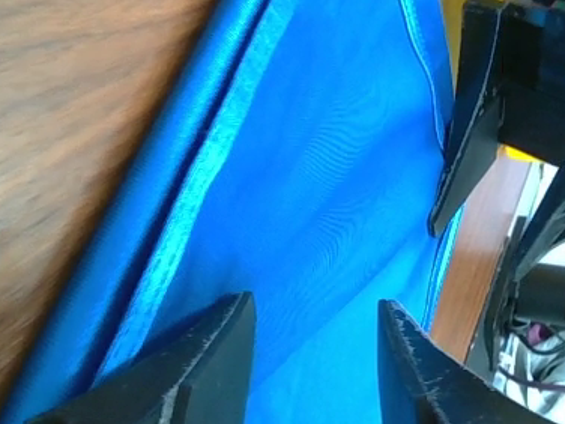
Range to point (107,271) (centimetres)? 11.1 centimetres
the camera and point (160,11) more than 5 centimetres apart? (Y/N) Y
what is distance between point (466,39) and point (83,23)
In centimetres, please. 22.2 centimetres
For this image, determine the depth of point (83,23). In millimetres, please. 104 millimetres
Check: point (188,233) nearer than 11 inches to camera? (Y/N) Y
